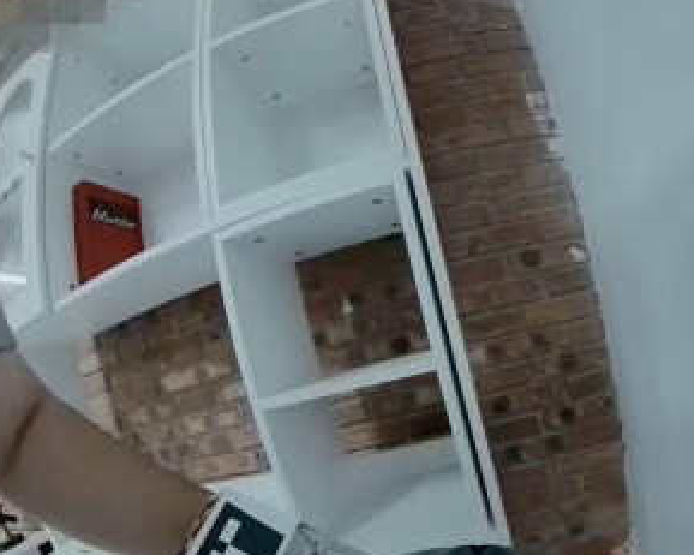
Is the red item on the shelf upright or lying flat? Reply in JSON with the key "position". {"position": "upright"}
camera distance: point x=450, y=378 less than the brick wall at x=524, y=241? Yep
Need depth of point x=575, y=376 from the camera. Close to 63.2 cm.
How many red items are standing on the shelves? Just one
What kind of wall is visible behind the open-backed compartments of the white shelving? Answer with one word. Brick
